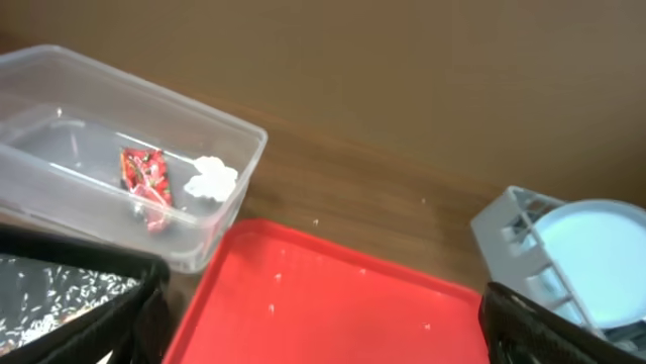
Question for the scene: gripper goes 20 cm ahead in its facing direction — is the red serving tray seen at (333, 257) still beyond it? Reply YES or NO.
YES
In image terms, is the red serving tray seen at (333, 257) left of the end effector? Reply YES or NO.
NO
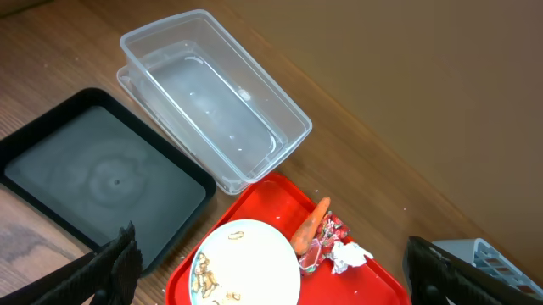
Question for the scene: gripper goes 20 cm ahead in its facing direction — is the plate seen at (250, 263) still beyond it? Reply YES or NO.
YES
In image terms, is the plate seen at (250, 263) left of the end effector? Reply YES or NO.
YES
